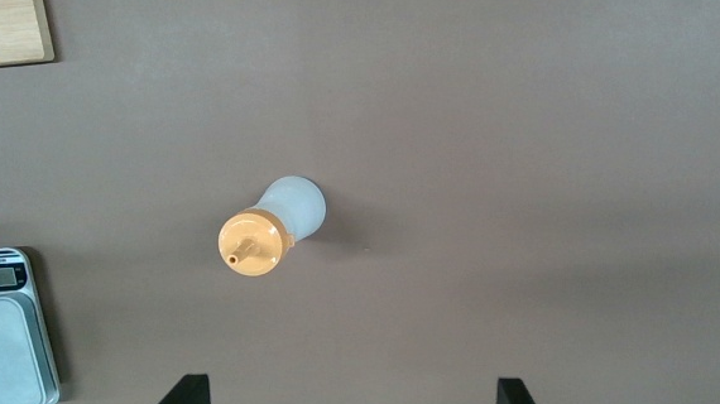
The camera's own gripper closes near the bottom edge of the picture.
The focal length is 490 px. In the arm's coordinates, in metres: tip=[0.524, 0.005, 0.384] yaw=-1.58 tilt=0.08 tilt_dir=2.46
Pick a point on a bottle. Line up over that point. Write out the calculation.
Bottle: at (255, 239)
Where the gripper would land: (394, 201)
Error right in the picture ≈ -0.105 m
Error up in the picture ≈ -0.004 m
Picture right, in the arm's axes = (cos(yaw), sin(yaw)) = (cos(-1.58), sin(-1.58)) = (-0.009, -1.000)
Picture up, in the arm's axes = (-sin(yaw), cos(yaw)) = (1.000, -0.009)
Move = error right × picture right + error up × picture up = -0.105 × (-0.009, -1.000) + (-0.004) × (1.000, -0.009) = (-0.003, 0.105) m
Goal = tip + move = (0.524, 0.005) + (-0.003, 0.105) = (0.521, 0.110) m
Distance to move = √((-0.003)² + 0.105²) = 0.105 m
Lined up to begin with (within 0.02 m)? 0.105 ≥ 0.02, so no
